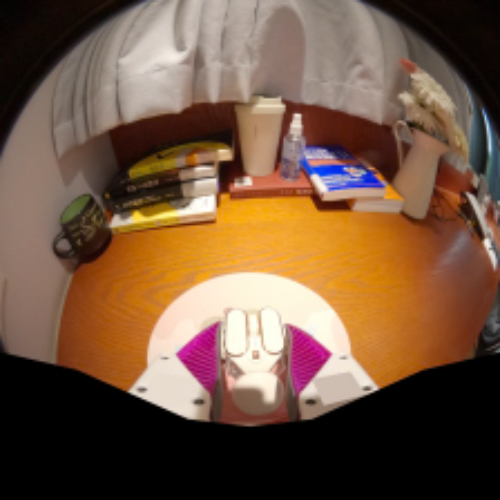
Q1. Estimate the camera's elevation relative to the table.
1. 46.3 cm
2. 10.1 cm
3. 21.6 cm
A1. 3. 21.6 cm

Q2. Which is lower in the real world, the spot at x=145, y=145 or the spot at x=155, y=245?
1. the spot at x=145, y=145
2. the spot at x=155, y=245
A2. 2. the spot at x=155, y=245

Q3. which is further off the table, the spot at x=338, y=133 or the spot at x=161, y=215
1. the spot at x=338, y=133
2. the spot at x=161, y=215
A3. 1. the spot at x=338, y=133

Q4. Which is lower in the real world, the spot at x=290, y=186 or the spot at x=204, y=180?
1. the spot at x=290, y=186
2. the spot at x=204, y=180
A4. 1. the spot at x=290, y=186

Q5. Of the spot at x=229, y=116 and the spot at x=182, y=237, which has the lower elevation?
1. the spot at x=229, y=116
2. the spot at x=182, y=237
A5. 2. the spot at x=182, y=237

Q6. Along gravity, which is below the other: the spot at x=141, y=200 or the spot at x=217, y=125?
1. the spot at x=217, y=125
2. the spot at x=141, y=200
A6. 2. the spot at x=141, y=200

